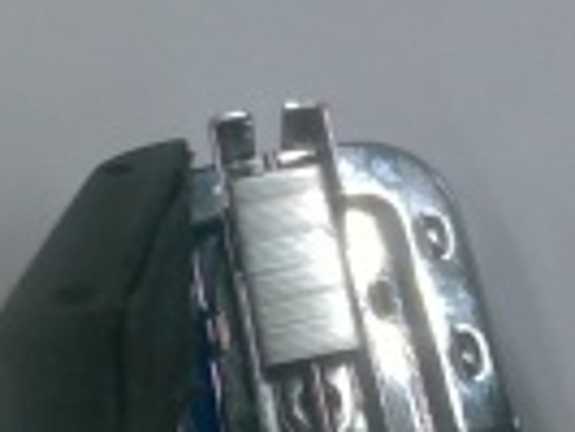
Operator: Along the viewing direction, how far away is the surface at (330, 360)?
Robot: Its depth is about 115 mm.
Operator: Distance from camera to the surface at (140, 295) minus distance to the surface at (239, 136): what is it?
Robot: Something like -30 mm.
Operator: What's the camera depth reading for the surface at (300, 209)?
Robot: 116 mm.
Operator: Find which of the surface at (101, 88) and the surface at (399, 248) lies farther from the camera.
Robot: The farther one is the surface at (101, 88).
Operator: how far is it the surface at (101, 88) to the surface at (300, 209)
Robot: Roughly 60 mm in a straight line.
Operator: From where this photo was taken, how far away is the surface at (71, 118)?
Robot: Its depth is about 160 mm.
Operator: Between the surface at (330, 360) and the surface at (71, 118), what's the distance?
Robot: Approximately 70 mm.
